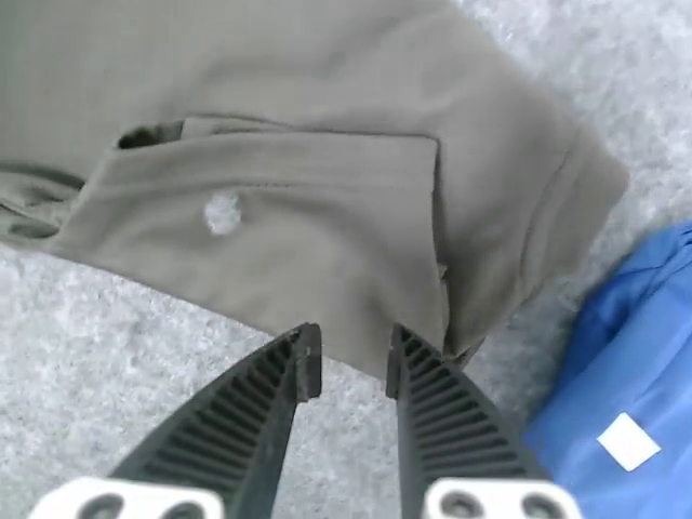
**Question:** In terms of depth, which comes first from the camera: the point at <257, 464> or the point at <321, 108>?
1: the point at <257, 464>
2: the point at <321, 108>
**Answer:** 1

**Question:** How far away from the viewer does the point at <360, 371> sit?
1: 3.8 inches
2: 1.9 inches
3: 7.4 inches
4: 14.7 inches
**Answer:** 3

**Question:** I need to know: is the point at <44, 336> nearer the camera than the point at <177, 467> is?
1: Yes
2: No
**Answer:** 2

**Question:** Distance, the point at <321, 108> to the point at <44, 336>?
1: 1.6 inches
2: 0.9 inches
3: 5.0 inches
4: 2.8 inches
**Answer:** 3

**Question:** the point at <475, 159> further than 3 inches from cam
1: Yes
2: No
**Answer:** 1

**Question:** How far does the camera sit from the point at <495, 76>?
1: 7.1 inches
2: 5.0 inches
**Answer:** 1

